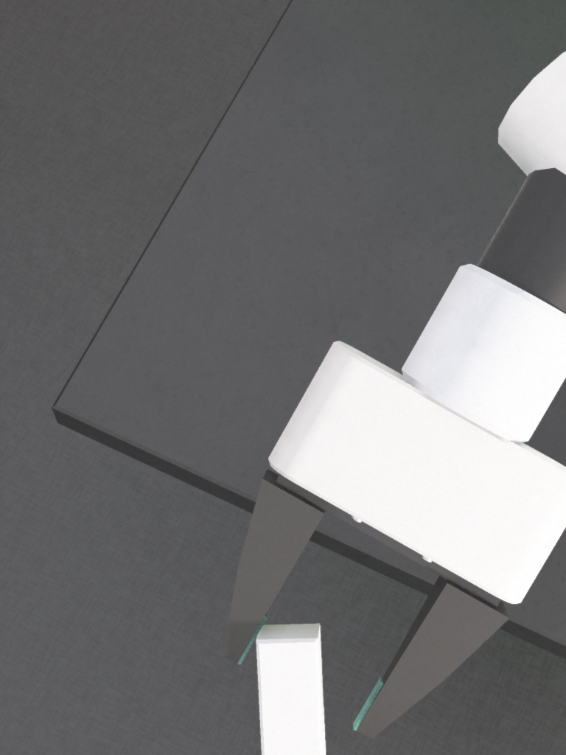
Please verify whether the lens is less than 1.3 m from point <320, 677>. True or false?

True.

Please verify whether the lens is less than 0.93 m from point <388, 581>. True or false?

False.

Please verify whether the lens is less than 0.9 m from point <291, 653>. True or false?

True.

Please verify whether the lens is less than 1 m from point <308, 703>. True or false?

True.

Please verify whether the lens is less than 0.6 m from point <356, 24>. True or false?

False.

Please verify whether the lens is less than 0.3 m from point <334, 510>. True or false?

False.

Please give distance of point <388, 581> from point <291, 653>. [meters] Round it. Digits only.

0.96

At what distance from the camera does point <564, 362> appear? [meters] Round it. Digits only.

0.53

